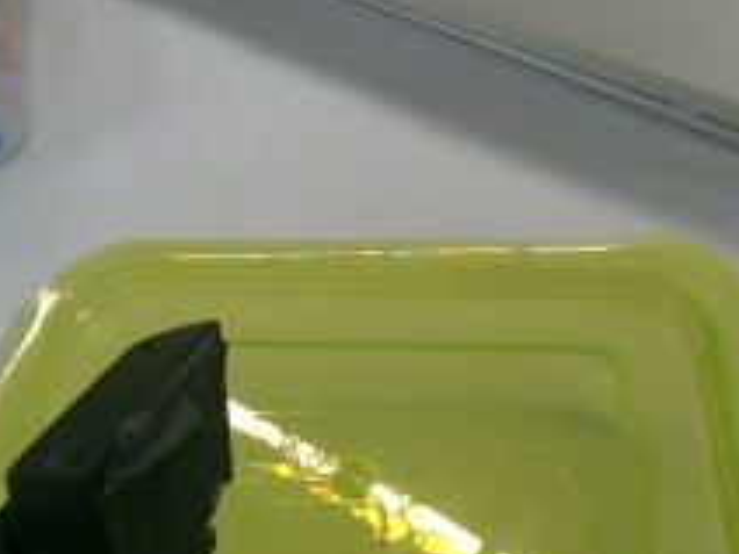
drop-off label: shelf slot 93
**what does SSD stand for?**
Solid-state drive

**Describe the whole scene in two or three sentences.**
A translucent plastic item with rounded corners sits on a pale surface, with a bright streak of reflected light across it. A dark gripper finger comes in at the lower left. At the top right there's the edge of a flat grey object, and part of something clear shows at the top left.

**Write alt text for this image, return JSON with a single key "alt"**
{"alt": "Close-up of a translucent yellow-green plastic item on a pale surface, with a dark gripper finger at the lower left"}

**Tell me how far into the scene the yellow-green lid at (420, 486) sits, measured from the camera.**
approx. 7.4 in

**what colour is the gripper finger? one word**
Black

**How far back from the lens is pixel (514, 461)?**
approx. 7.4 in

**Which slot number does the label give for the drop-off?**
Slot 93

